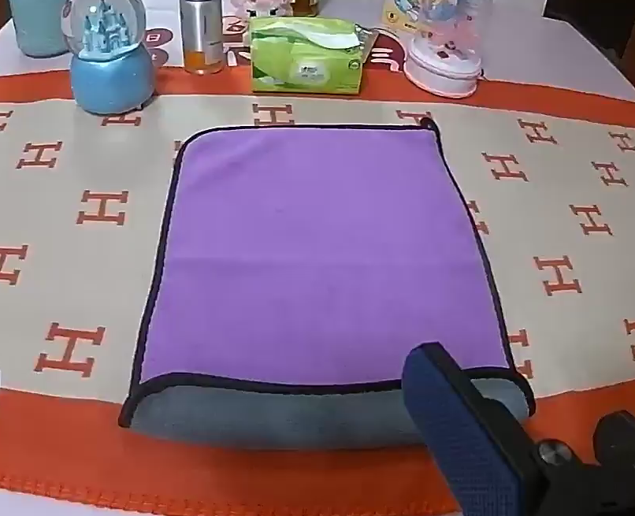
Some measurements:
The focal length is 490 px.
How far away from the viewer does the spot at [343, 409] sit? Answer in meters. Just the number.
0.327
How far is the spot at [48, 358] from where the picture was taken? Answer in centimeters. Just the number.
32.3
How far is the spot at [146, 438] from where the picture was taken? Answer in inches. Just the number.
11.9
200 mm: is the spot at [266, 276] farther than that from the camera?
Yep
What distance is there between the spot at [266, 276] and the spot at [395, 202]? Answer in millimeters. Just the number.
153
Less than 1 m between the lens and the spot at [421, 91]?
Yep
